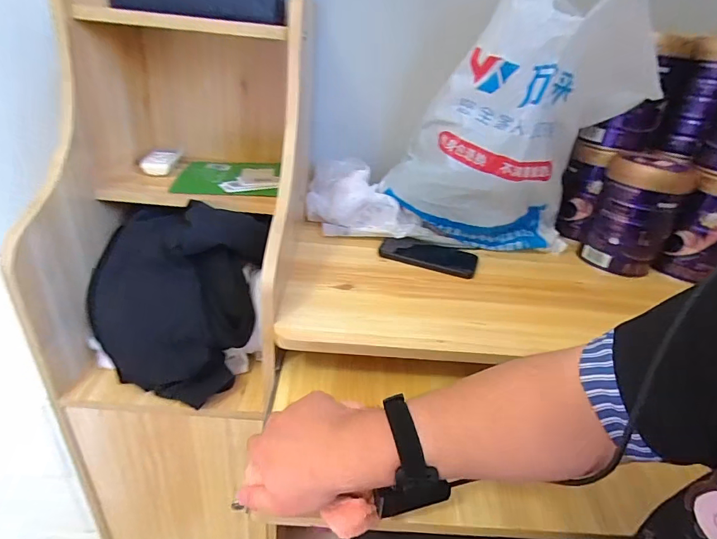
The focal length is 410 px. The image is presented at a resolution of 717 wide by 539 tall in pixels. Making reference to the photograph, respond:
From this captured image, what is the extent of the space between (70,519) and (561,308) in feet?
3.516

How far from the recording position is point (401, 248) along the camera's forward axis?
2.545 feet

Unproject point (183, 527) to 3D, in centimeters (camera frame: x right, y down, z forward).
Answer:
(-32.9, 48.4, 77.5)

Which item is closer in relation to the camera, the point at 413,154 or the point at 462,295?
the point at 462,295

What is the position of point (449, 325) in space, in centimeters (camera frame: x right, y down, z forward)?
(12.4, 7.6, 56.1)

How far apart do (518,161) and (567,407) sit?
43.0 cm

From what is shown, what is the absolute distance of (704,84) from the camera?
0.731 meters

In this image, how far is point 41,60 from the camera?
918 mm

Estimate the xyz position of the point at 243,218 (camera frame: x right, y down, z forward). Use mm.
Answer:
(-185, -81, 662)

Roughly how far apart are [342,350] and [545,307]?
0.328 metres

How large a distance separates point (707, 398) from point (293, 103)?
0.541 meters

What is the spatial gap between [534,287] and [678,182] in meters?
0.290

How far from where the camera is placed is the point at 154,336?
564 mm

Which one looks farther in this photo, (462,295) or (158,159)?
(158,159)

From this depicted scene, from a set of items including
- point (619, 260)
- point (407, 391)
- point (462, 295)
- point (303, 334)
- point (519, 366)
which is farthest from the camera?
point (619, 260)

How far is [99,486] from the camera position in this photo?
710mm

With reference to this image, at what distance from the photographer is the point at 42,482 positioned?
825 mm

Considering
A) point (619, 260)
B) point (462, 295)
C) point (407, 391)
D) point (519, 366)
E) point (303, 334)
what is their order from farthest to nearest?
point (619, 260), point (462, 295), point (407, 391), point (303, 334), point (519, 366)

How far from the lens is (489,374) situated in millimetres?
371

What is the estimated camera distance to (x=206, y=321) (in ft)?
1.937

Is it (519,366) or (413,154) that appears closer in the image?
(519,366)

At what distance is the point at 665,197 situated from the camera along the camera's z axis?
666mm

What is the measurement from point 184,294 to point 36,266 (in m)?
0.199
